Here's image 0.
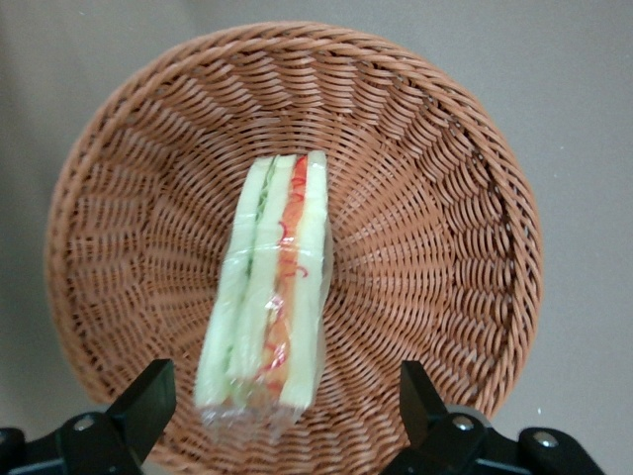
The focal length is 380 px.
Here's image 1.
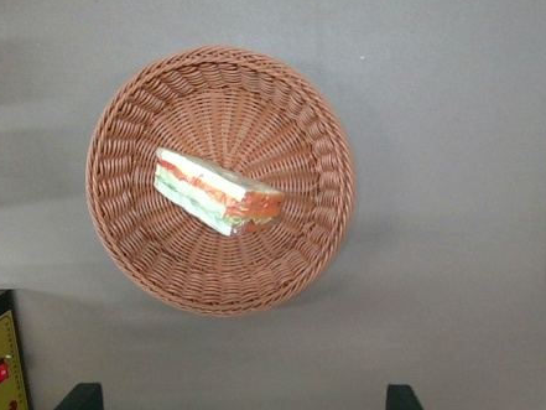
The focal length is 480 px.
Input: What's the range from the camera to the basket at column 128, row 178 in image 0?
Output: 9.6 inches.
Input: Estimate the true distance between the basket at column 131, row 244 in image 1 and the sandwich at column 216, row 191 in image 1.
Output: 6.0 inches.
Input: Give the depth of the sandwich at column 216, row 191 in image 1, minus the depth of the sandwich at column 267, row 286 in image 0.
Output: 11.5 inches.
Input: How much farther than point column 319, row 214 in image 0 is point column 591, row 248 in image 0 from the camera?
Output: 2.5 inches.
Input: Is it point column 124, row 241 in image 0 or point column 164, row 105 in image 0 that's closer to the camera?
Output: Point column 164, row 105 in image 0.
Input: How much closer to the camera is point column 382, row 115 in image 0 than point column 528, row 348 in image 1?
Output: 14.5 inches.
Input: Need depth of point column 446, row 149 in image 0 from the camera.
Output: 8.9 inches.
